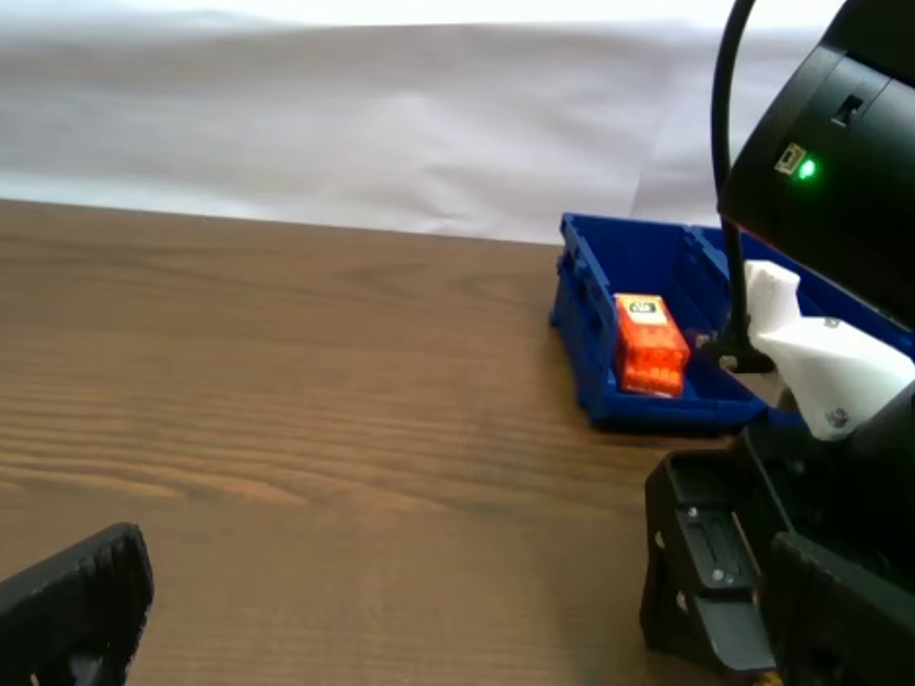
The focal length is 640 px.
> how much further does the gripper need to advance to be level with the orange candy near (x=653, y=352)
About 0.292 m.
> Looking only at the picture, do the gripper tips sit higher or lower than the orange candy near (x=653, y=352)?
Lower.
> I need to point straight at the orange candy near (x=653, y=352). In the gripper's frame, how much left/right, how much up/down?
0.116 m to the right; 0.115 m down.
